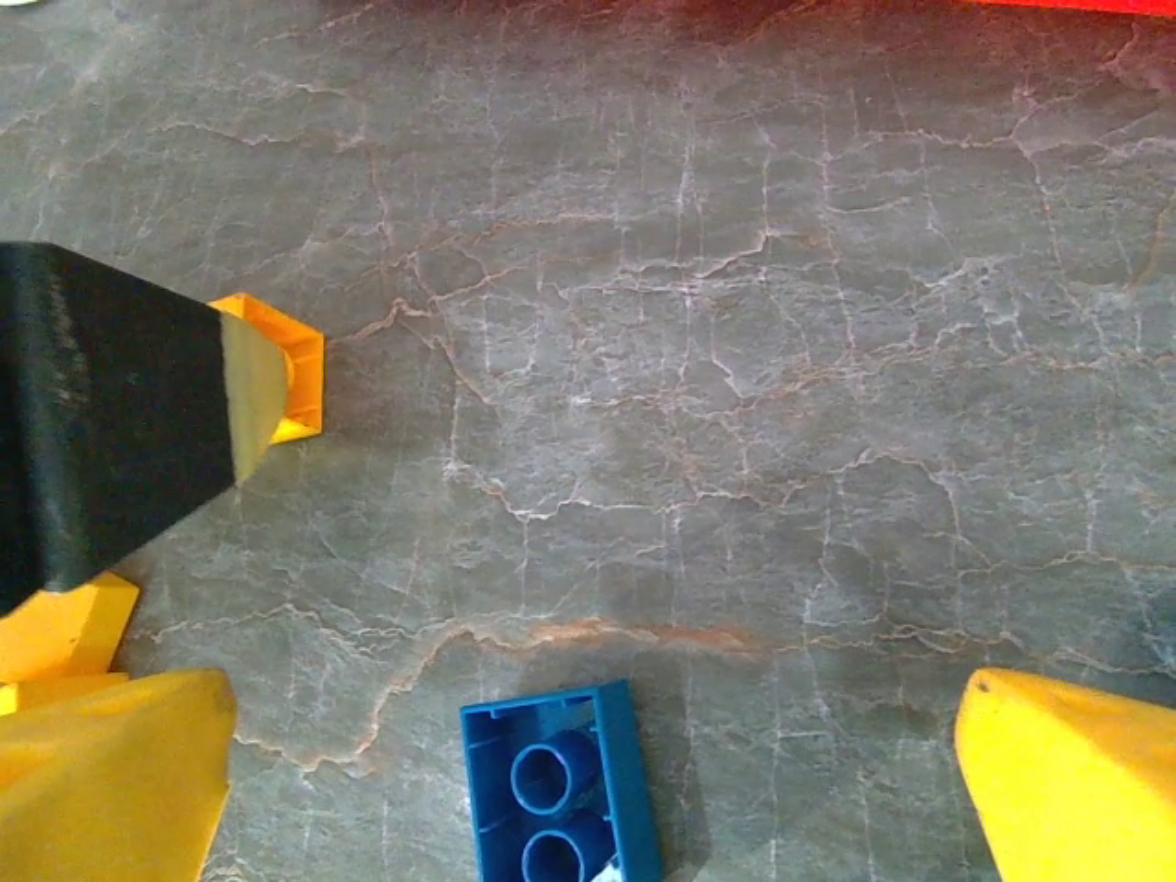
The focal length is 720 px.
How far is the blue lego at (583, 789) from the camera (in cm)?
14.7
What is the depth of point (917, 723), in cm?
14.1
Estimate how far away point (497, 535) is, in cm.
18.3
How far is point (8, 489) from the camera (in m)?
0.122
